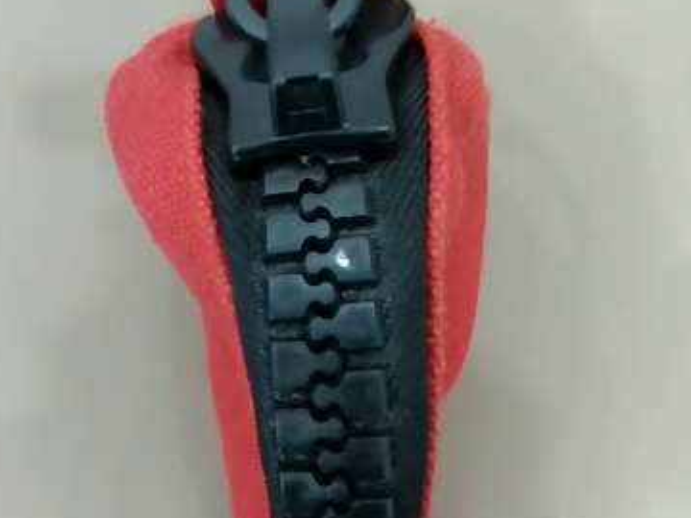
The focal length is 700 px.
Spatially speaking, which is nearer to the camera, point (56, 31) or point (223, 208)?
point (223, 208)

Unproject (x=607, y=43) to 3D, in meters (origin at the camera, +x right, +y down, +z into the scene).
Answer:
(0.076, -0.063, 0.186)

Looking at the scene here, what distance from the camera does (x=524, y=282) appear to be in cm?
20.2

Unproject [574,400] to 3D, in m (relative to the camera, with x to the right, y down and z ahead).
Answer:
(0.075, 0.045, 0.214)

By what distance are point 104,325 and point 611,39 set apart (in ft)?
0.55

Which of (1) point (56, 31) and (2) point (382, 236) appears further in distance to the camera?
(1) point (56, 31)

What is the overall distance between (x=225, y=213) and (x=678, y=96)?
16.3 centimetres

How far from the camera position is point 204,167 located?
93mm

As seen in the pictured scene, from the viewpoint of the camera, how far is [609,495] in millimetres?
227

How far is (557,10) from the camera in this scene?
0.18m

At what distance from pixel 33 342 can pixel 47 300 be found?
0.047 ft

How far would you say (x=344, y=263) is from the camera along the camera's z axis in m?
0.08

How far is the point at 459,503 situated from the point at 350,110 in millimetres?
171

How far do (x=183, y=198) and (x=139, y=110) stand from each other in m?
0.02

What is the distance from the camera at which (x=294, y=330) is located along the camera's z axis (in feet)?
0.26

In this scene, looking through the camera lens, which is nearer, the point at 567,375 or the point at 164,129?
the point at 164,129

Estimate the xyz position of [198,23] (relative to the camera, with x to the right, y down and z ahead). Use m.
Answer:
(-0.022, -0.037, 0.102)

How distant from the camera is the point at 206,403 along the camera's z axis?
199mm

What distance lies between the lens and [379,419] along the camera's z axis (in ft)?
0.26

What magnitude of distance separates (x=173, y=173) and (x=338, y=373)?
38 mm

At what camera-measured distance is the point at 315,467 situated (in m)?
0.08

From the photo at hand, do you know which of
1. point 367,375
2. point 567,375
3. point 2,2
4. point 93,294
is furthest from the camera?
point 567,375

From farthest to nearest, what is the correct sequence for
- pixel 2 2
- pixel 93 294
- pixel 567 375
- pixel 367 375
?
pixel 567 375, pixel 93 294, pixel 2 2, pixel 367 375
